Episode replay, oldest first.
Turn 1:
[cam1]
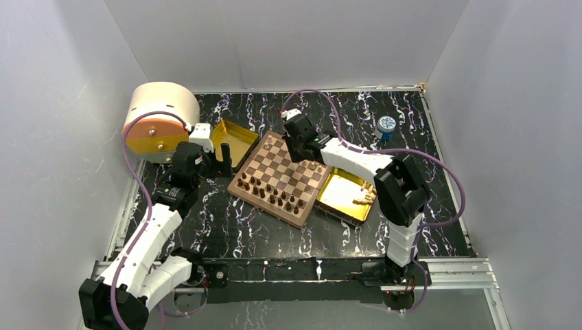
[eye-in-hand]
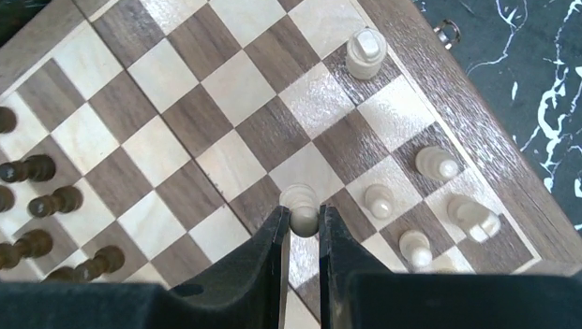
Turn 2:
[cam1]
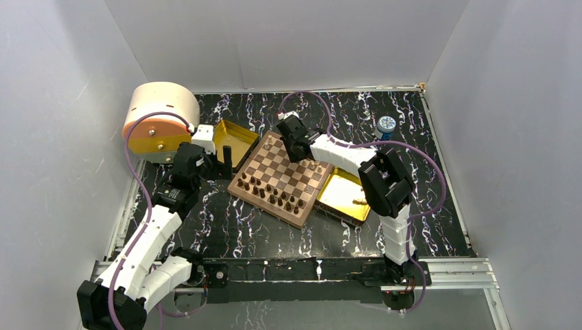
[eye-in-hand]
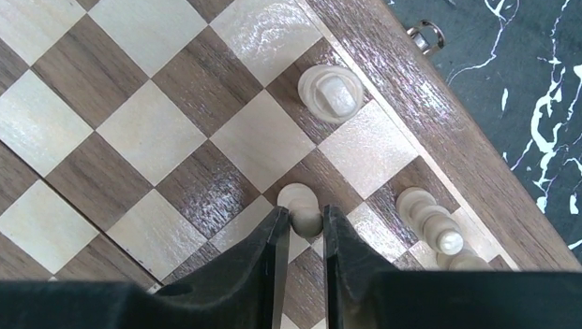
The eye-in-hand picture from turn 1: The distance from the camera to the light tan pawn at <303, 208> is 16 centimetres.
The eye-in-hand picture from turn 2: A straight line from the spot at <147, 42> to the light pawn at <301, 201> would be 8 centimetres long.
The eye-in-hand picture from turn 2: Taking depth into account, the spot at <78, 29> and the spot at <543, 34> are 19 centimetres apart.
